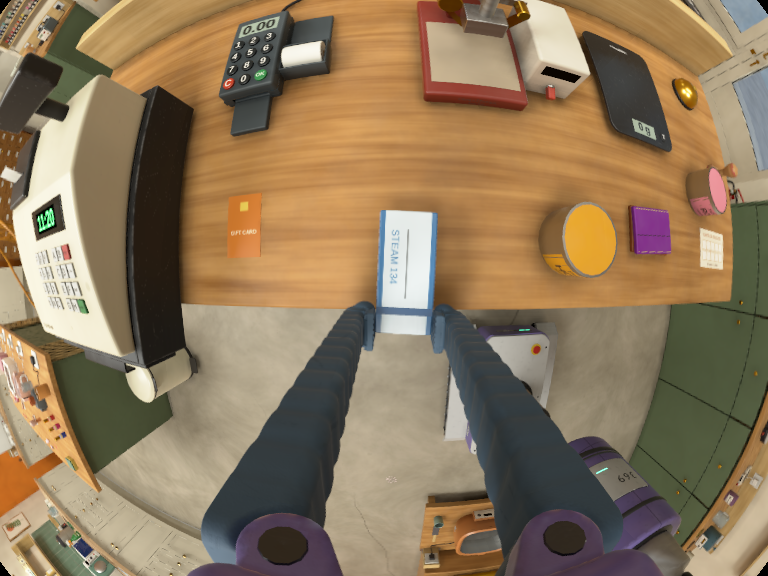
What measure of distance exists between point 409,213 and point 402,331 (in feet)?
0.406

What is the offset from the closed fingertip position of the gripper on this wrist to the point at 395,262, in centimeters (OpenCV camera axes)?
(-0.9, -6.7, -0.9)

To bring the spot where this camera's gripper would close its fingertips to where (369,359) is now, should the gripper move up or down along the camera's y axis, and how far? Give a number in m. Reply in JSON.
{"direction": "down", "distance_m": 0.293}

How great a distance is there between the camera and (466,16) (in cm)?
20.2

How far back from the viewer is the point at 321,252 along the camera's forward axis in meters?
0.342

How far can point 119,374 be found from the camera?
102.9 cm

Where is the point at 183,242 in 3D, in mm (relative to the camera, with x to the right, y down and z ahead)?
(-303, -69, 352)

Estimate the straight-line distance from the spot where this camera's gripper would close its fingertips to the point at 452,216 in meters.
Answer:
0.144

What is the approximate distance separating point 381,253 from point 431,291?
65 mm

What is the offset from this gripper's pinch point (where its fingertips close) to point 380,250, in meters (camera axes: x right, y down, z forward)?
(-0.024, -0.079, -0.009)

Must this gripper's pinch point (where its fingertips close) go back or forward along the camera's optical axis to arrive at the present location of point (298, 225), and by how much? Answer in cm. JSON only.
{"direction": "forward", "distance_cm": 4.1}

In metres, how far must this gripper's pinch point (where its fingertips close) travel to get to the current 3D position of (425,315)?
0.026

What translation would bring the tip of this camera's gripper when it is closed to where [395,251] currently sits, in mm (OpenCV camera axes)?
(-9, -78, -10)

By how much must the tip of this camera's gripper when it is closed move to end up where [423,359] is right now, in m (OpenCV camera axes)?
(0.162, 0.291, 0.982)

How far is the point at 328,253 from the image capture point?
0.342 metres

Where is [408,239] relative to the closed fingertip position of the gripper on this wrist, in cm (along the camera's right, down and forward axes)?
(0.4, -9.0, -1.2)

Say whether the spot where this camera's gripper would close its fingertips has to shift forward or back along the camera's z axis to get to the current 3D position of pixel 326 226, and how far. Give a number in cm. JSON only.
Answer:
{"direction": "forward", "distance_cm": 3.9}

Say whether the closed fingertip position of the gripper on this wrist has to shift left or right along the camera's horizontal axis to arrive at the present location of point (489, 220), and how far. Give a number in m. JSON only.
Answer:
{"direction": "right", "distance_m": 0.109}

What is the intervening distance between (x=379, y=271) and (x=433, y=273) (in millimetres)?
56

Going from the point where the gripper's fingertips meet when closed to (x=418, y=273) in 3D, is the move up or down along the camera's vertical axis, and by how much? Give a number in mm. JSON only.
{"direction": "up", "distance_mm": 55}
